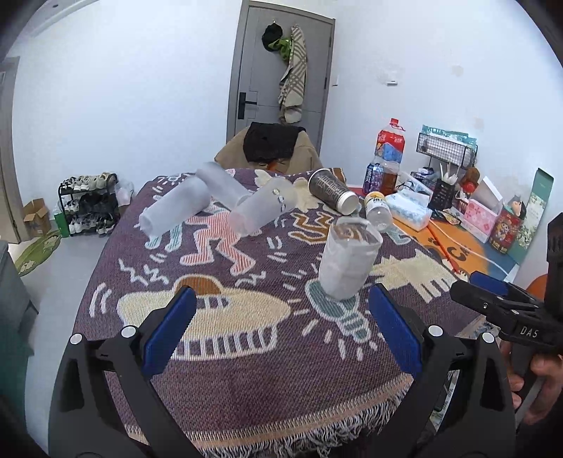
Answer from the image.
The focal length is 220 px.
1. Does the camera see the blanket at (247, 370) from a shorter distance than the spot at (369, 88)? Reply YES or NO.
YES
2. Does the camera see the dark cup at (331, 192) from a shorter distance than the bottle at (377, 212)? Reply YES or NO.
NO
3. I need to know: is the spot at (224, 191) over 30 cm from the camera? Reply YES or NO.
YES
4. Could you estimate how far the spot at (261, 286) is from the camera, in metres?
I'd estimate 0.298 m.
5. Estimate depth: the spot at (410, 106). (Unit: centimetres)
About 94.6 cm from the camera.
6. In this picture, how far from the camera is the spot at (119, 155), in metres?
Maybe 1.427 m.
